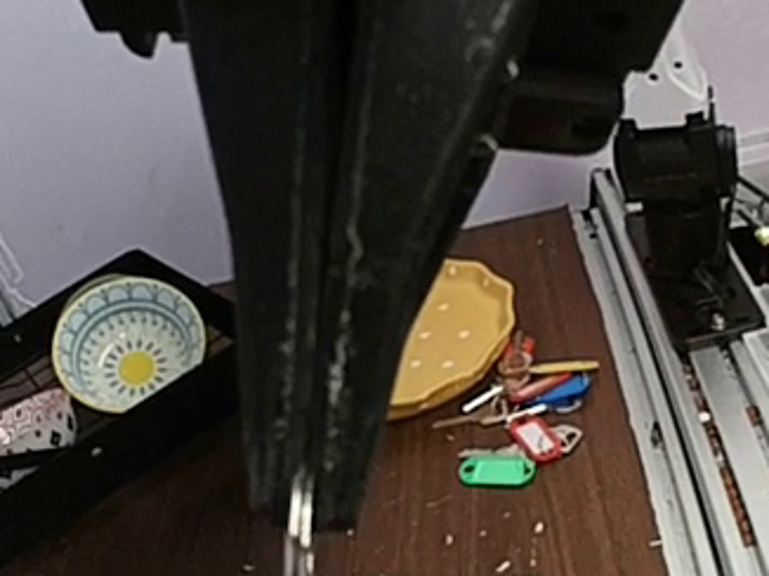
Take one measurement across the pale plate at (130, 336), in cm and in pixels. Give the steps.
Actual size ~ 12.1 cm
Edges: (60, 377), (186, 297)
Size in the image = sqrt((186 - 60)**2 + (377 - 297)**2) = 149 px
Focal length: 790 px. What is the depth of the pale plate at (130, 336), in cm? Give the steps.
Depth = focal length * actual size / size in the image = 790 * 12.1 / 149 = 64.2 cm
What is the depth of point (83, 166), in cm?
85.6
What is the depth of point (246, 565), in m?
0.463
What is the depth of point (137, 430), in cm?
52.9
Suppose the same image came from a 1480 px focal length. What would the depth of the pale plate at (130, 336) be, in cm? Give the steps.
Depth = focal length * actual size / size in the image = 1480 * 12.1 / 149 = 120.2 cm
